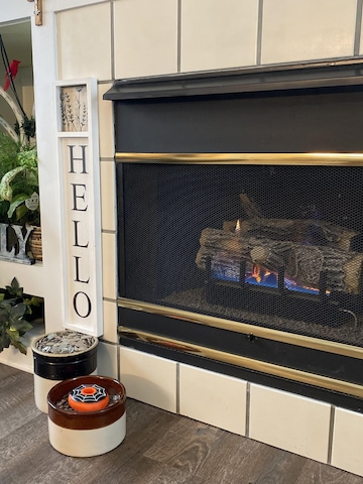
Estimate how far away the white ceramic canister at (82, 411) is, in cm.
124.6
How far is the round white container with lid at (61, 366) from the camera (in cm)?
143.1
